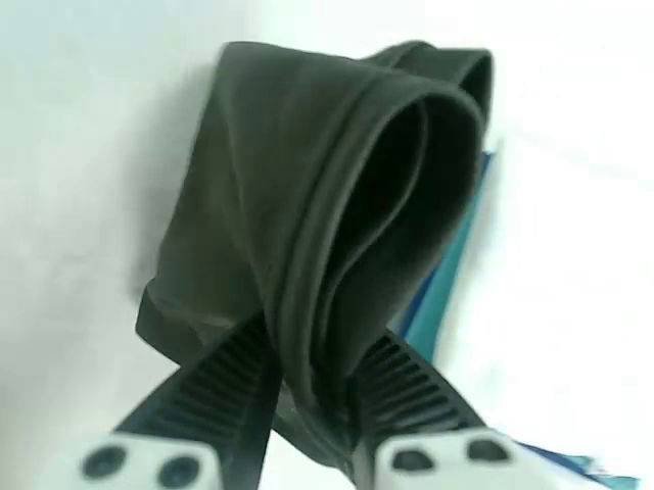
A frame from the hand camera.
[request] From where this photo was taken, how far away is the spot at <491, 170>?
[reply] 9.3 in
[request] Tell me: the spot at <30, 119> or the spot at <143, 448>, which is nearer the camera?
[reply] The spot at <143, 448>
[request] What's the distance from my viewpoint to the spot at <59, 432>?
[reply] 9.7 in
[request] From the spot at <30, 119>, how far is the spot at <491, 170>?
[reply] 9.3 in
[request] depth from camera for the spot at <304, 34>
[reply] 9.9 in
[request] How far does the spot at <171, 91> sit from the spot at <422, 26>?
[reply] 5.6 in
